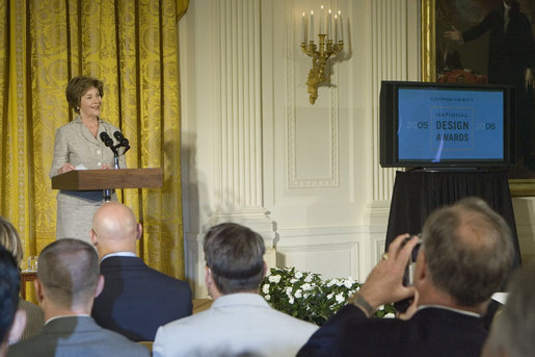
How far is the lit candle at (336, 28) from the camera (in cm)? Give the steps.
Edge pixels: (336, 13), (336, 43)
Actual size across the view ~ 29.3 cm
Size in pixels = 43 - 13 = 30 px
Focal length ~ 1290 px
Distance from the camera = focal length * actual size / size in pixels = 1290 * 29.3 / 30 = 1259.9 cm
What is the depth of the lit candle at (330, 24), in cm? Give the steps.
Edge pixels: (329, 8), (330, 40)
Actual size across the view ~ 31.0 cm
Size in pixels = sqrt((330 - 329)**2 + (40 - 8)**2) = 32 px
Distance from the camera = focal length * actual size / size in pixels = 1290 * 31.0 / 32 = 1249.7 cm
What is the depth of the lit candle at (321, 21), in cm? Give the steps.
Edge pixels: (321, 5), (321, 34)
Actual size across the view ~ 28.6 cm
Size in pixels = 34 - 5 = 29 px
Distance from the camera = focal length * actual size / size in pixels = 1290 * 28.6 / 29 = 1272.2 cm
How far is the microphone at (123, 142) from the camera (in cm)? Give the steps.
Edge pixels: (114, 132), (129, 150)
Actual size across the view ~ 15.5 cm
Size in pixels = sqrt((129 - 114)**2 + (150 - 132)**2) = 23 px
Distance from the camera = focal length * actual size / size in pixels = 1290 * 15.5 / 23 = 869.3 cm
